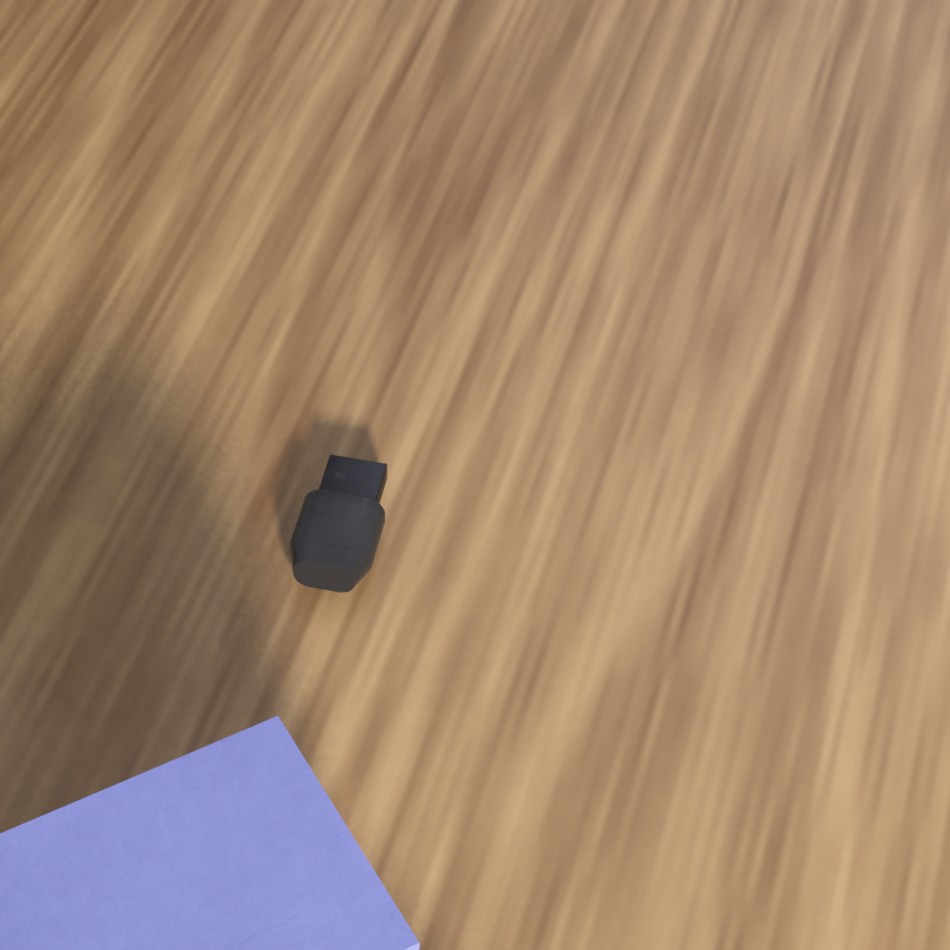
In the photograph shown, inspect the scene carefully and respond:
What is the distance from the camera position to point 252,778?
346mm

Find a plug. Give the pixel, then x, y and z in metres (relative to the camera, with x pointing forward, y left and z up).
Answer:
[340, 525], at (0.449, 0.026, -0.010)

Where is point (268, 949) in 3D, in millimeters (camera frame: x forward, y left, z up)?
(326, 29, -68)

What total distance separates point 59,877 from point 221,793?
0.027m

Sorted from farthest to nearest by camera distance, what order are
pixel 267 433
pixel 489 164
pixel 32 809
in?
pixel 489 164, pixel 267 433, pixel 32 809

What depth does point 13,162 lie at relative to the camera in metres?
0.536

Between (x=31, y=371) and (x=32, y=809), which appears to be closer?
(x=32, y=809)

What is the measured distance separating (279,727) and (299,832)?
0.020 m

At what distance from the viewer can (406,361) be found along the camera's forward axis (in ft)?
1.625

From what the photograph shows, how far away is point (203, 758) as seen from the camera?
1.142 ft

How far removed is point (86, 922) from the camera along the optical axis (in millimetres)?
328

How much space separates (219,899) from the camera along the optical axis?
331 millimetres

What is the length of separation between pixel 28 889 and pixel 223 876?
28 millimetres

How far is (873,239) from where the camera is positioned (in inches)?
20.75

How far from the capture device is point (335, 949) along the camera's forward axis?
0.326 meters

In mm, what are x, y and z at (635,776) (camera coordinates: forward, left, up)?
(423, -30, -56)

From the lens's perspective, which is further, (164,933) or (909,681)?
(909,681)

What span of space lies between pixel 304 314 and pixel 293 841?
0.619 ft
